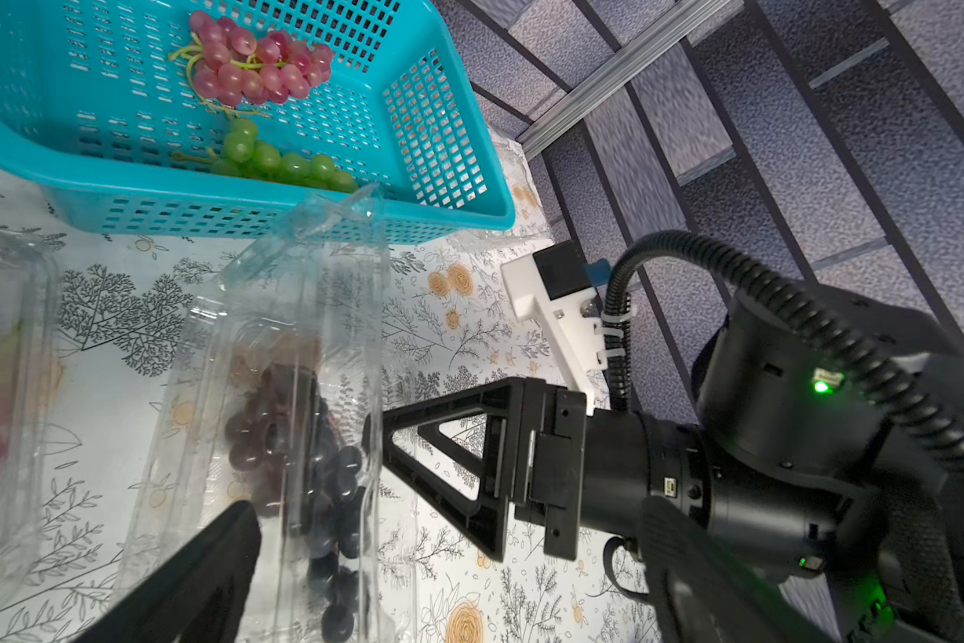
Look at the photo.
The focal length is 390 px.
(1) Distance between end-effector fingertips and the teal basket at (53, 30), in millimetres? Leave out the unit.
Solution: 360
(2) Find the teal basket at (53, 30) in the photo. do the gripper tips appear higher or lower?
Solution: lower
